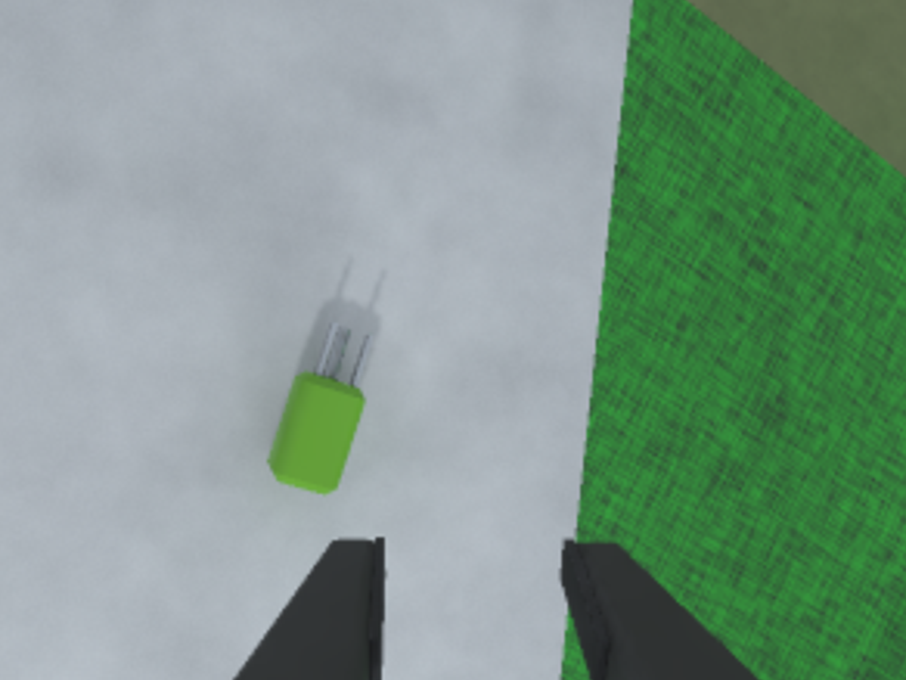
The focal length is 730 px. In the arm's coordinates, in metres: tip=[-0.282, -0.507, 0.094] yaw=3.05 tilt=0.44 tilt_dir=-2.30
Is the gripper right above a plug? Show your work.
Plug: at (321, 420)
Going straight down, the gripper lands at: (324, 431)
Gap right in the image ≈ -0.001 m
Gap up in the image ≈ 0.004 m
Image right, in the arm's axes = (cos(yaw), sin(yaw)) = (cos(3.05), sin(3.05)) = (-0.996, 0.091)
Image up, in the arm's axes = (-sin(yaw), cos(yaw)) = (-0.091, -0.996)
Move = gap right × image right + gap up × image up = -0.001 × (-0.996, 0.091) + 0.004 × (-0.091, -0.996) = (0.001, -0.004) m
New position = tip + move = (-0.282, -0.507) + (0.001, -0.004) = (-0.281, -0.511) m
Length of the move = √(0.001² + (-0.004)²) = 0.004 m
Lined up (within 0.02 m)? 0.004 < 0.02, so yes
